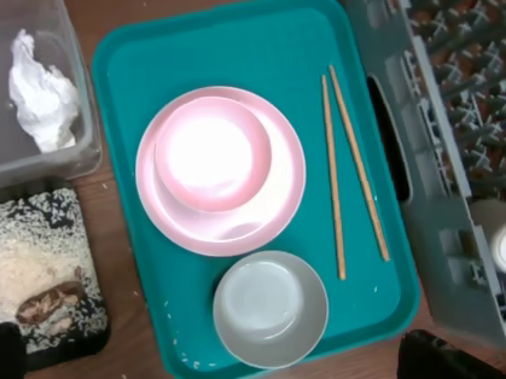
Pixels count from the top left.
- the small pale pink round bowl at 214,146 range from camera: 44.0 cm.
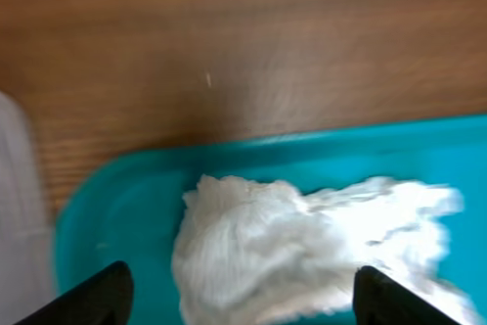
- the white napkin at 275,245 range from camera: 12.8 cm.
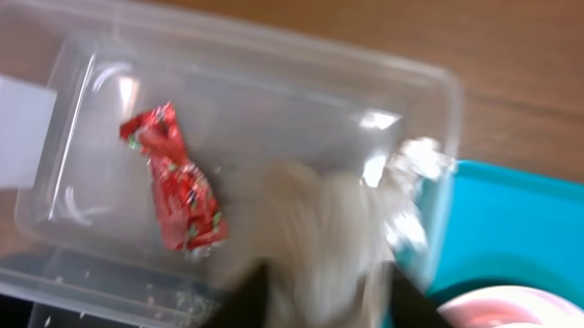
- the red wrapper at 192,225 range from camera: 26.4 cm.
